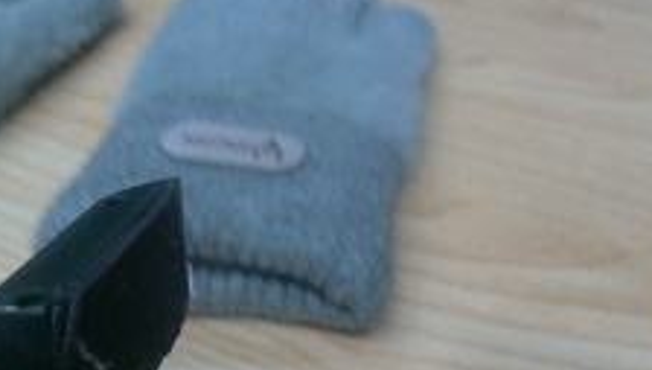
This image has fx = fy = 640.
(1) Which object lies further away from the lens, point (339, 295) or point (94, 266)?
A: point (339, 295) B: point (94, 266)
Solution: A
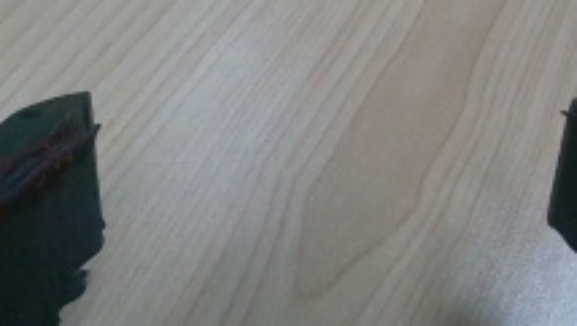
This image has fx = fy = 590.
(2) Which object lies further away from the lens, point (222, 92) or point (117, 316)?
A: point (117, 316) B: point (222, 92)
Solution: B
